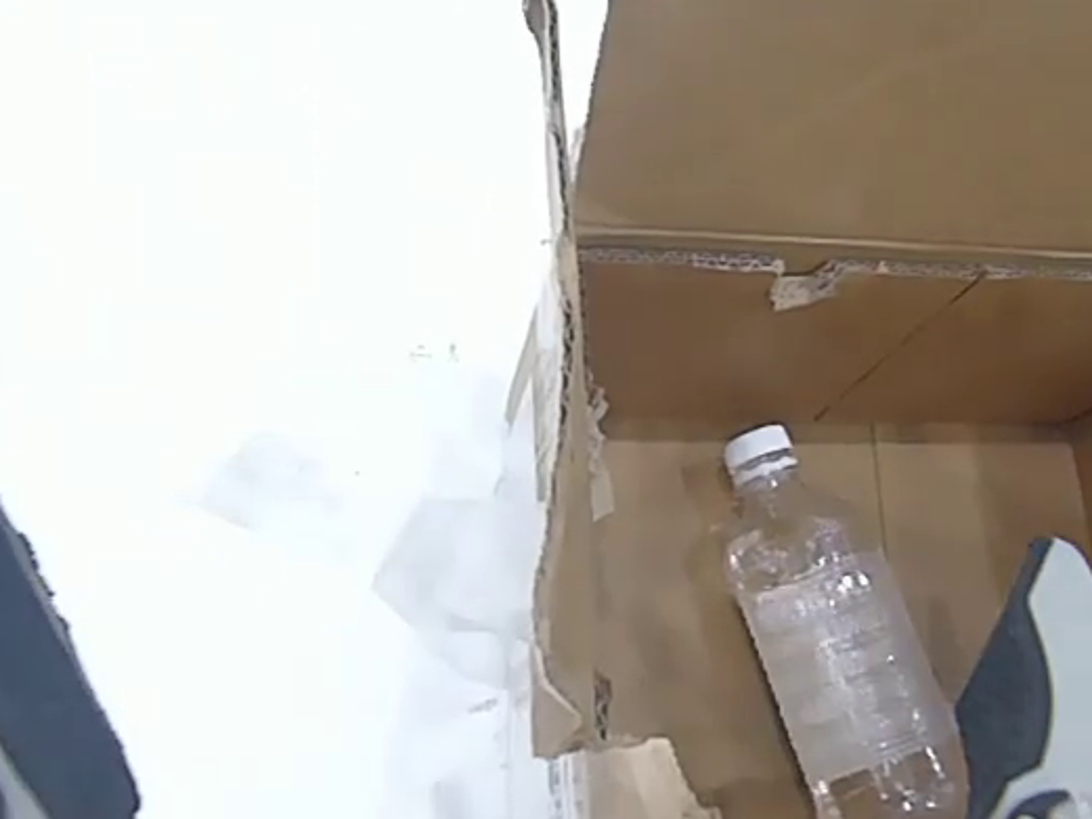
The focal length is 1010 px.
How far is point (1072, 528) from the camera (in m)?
0.50
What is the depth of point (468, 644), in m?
0.45
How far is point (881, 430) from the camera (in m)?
0.50
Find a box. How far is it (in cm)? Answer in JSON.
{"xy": [927, 168], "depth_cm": 31.3}
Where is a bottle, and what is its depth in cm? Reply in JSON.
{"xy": [854, 683], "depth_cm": 41.2}
